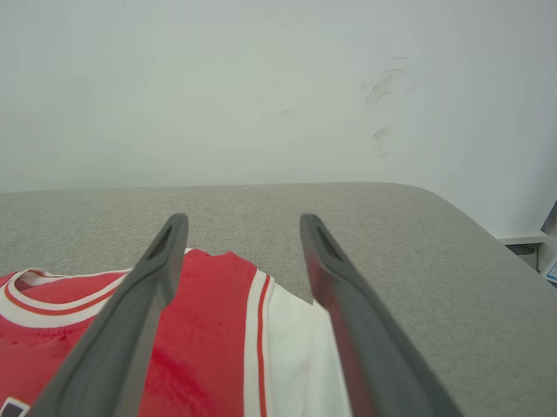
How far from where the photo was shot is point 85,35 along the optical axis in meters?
0.454

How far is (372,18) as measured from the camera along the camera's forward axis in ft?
1.691

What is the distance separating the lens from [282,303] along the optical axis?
0.759ft

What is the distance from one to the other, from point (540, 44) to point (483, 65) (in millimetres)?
116

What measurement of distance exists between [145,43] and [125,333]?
0.568 m

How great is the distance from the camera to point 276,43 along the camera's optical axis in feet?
1.679

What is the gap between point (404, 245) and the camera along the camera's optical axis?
1.057 ft

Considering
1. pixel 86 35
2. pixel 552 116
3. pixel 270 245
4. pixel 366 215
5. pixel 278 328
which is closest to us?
pixel 278 328

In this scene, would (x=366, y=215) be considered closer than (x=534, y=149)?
Yes

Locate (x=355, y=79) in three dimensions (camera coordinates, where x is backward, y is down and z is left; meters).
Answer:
(-0.564, -0.251, -0.147)

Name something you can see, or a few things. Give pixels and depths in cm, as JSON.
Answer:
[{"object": "pale wall", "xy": [219, 87], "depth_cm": 53.4}]

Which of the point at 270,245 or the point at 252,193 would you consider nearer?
the point at 270,245

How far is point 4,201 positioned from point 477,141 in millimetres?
907

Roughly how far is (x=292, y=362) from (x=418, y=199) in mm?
318

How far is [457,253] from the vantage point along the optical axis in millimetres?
319

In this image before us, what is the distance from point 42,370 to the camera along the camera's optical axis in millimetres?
131

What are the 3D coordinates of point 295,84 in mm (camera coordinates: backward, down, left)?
(-553, -240, -31)

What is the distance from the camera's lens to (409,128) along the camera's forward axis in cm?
63.1
